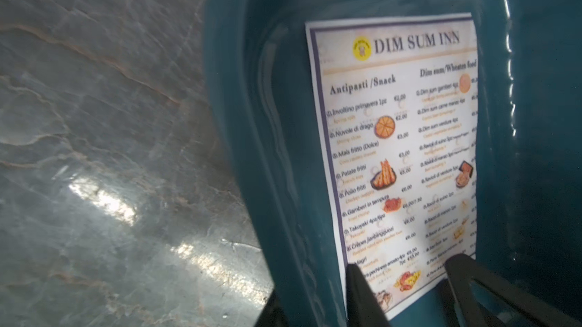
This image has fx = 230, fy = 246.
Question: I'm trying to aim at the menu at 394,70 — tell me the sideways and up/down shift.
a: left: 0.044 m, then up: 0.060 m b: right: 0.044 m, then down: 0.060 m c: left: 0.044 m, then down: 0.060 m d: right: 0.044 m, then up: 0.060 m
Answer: d

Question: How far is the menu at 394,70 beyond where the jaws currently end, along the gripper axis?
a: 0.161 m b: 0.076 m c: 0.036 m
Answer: b

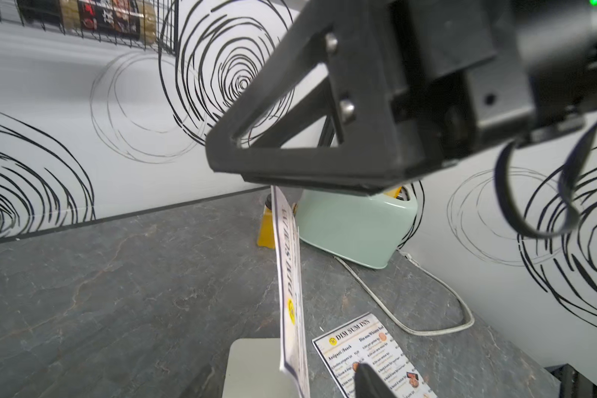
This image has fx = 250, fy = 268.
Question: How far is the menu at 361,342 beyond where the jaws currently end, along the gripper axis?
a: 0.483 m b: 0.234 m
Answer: b

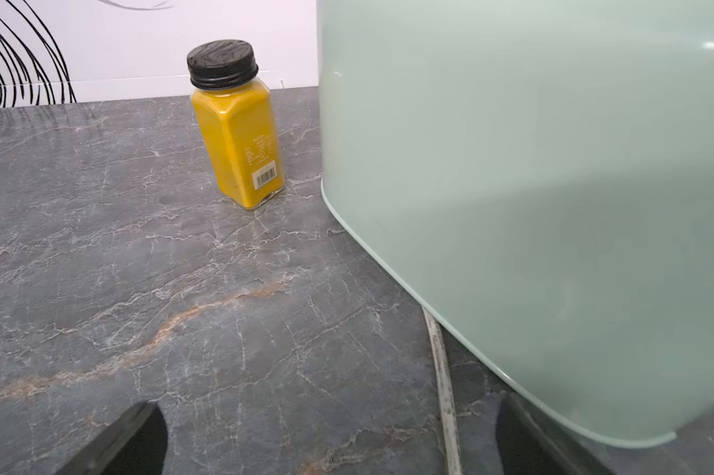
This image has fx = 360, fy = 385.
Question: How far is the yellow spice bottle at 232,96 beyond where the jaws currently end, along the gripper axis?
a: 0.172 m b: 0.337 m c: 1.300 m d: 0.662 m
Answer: a

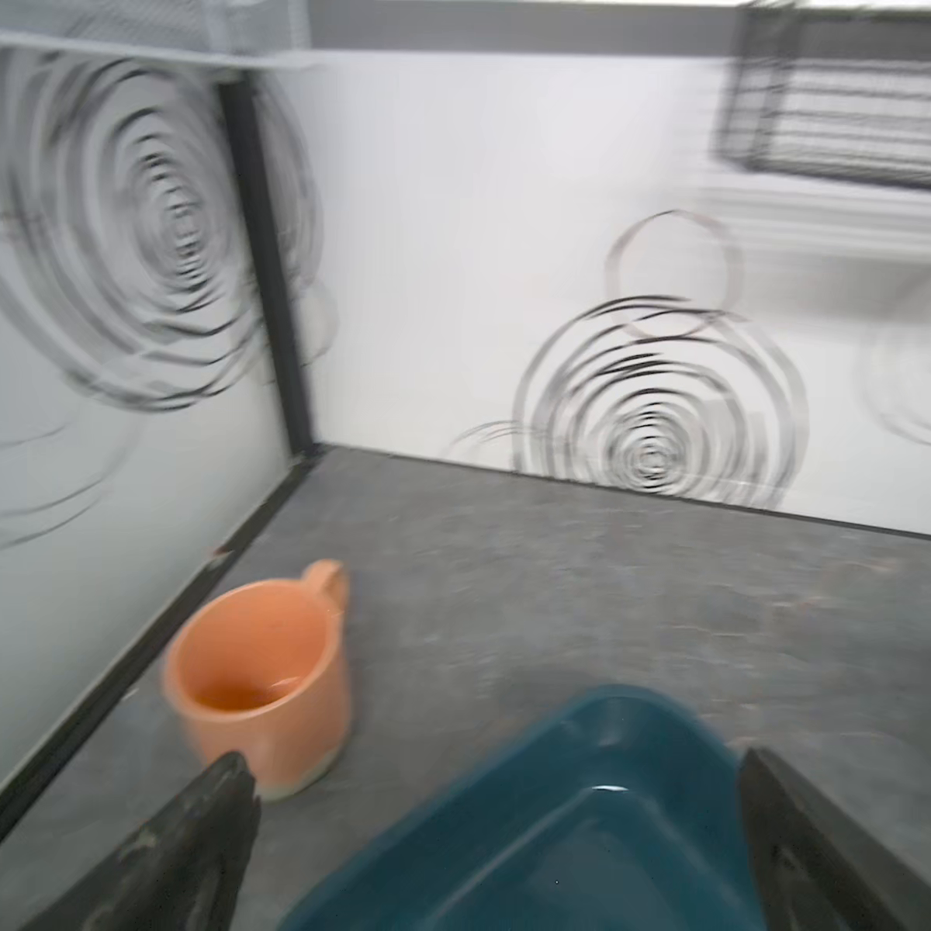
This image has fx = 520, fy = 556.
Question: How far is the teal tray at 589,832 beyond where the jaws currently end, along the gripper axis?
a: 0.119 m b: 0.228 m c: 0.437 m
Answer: a

